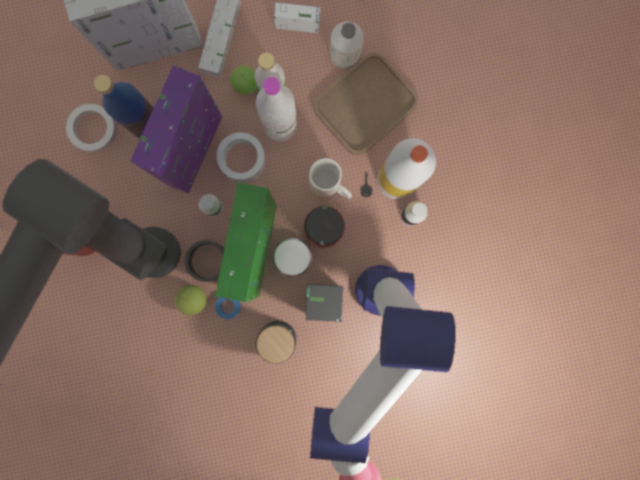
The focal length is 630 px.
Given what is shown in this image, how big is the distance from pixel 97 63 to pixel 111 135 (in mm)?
178

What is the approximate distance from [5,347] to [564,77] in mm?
1265

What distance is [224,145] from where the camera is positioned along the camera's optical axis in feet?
4.54

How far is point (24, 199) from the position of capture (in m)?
0.77

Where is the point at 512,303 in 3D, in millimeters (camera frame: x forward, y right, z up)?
(1421, 433, -143)

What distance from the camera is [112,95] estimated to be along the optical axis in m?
1.17

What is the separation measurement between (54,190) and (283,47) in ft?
2.66

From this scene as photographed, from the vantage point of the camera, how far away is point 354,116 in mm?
1437

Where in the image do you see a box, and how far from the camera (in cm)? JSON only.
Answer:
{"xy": [247, 243], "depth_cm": 112.4}

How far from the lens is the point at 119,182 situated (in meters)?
1.42

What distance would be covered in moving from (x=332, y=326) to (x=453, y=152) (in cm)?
48.1

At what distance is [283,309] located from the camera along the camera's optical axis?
4.636 feet

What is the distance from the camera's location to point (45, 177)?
0.78 meters

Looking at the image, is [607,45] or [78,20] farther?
[607,45]

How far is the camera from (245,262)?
3.681 feet

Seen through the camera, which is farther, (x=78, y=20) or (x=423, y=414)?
(x=423, y=414)

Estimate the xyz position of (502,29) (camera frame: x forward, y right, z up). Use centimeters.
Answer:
(145.7, 42.1, 48.5)

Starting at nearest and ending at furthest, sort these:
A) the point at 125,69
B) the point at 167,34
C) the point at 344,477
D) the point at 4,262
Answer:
the point at 4,262 → the point at 344,477 → the point at 167,34 → the point at 125,69
